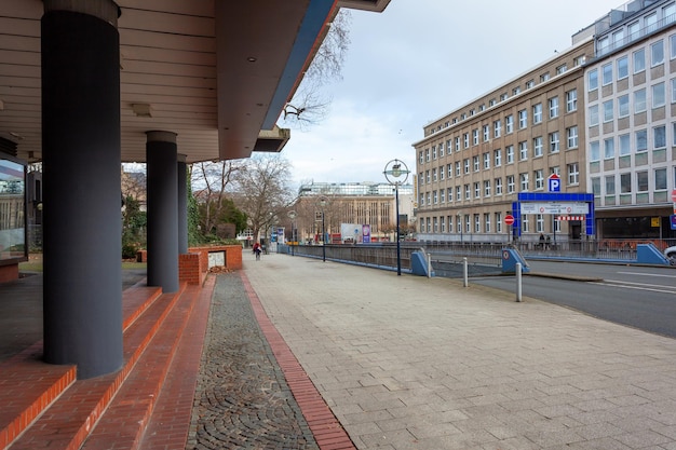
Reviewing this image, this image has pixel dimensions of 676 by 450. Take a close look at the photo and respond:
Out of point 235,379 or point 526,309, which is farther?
point 526,309

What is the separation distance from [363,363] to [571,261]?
84.3 feet

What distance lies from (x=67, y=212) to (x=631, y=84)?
43.0m

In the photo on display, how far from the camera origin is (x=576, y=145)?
4241 centimetres

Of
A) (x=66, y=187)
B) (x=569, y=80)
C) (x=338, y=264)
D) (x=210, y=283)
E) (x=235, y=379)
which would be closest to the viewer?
(x=66, y=187)

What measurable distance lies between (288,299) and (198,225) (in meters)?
12.8

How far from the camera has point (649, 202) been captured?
116 ft

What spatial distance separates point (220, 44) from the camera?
4703 millimetres

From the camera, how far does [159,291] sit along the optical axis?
884 centimetres

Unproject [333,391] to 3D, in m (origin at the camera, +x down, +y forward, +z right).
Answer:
(1.68, 4.63, -0.05)

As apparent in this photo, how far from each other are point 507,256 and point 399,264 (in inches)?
194

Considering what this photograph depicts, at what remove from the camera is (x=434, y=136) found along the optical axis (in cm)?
6625

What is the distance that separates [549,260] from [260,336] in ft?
87.6

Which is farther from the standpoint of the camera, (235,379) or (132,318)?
(132,318)

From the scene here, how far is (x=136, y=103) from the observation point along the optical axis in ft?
24.9

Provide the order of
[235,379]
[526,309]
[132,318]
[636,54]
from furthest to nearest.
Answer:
1. [636,54]
2. [526,309]
3. [132,318]
4. [235,379]

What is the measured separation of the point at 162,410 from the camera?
4.01m

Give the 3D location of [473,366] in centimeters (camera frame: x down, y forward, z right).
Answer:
(166, 540, 159)

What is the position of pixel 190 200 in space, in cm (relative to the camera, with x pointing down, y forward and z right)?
(-106, 1970, -631)

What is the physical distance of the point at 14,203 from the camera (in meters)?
10.1

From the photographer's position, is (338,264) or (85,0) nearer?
(85,0)

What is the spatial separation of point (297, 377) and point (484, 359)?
2.33 m

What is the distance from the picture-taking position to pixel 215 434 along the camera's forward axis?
3.64 metres
